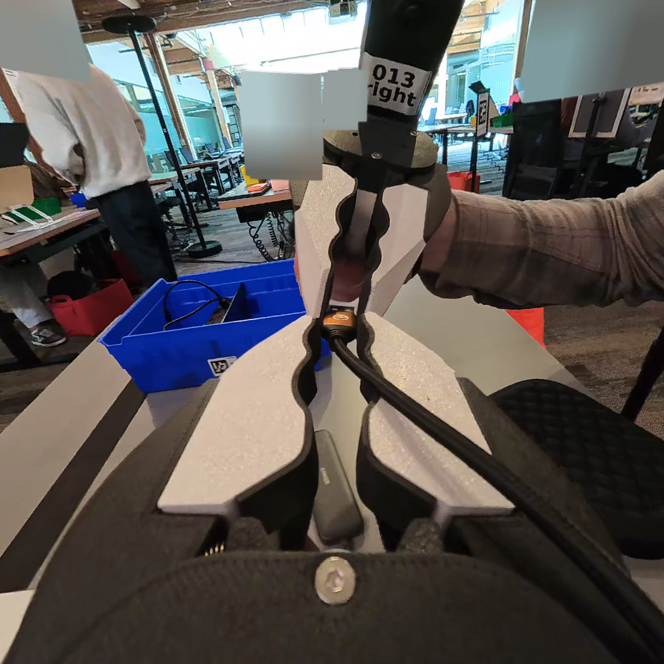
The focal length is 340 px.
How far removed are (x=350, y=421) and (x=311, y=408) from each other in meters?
0.058

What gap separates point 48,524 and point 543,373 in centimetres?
57.2

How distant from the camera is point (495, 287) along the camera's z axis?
340mm

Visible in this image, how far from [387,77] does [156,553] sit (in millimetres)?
238

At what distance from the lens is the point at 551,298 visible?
346 mm

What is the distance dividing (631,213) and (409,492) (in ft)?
1.300

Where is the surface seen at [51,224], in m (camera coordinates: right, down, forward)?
(-1.776, -0.667, 2.212)

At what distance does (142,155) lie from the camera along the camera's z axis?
188.2 cm

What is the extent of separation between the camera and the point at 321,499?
307 millimetres

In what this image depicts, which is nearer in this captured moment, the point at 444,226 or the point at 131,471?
the point at 131,471

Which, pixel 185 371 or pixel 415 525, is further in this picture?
pixel 185 371

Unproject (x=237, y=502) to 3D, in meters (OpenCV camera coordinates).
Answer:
(-0.018, 0.032, 0.062)

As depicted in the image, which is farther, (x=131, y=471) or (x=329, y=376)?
(x=329, y=376)

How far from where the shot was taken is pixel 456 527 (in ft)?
0.191

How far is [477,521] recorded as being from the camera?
0.192 feet

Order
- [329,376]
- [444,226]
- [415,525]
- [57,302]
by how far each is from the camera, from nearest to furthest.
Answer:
1. [415,525]
2. [444,226]
3. [329,376]
4. [57,302]

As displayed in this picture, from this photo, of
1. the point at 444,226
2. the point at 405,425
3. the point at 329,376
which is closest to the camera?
the point at 405,425

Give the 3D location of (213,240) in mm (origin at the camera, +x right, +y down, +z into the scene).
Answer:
(-1379, -1041, 4041)

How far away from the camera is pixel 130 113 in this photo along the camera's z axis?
1883 mm

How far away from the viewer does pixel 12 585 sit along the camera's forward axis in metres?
0.287

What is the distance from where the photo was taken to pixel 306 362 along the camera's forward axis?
0.099 meters

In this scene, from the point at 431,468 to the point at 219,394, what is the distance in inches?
2.15

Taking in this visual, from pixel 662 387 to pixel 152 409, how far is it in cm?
177.9
